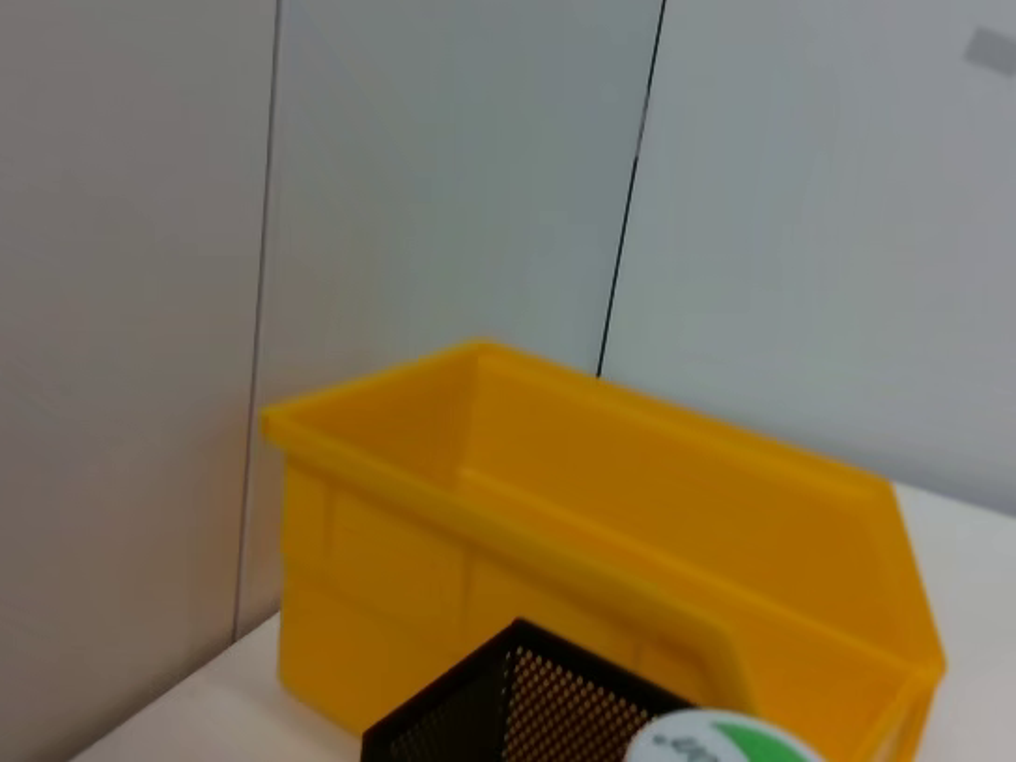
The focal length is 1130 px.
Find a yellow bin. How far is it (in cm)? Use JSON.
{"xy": [607, 520], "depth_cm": 47.9}
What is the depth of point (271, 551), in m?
0.501
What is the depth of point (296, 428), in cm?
40.3
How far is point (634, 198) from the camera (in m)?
0.782
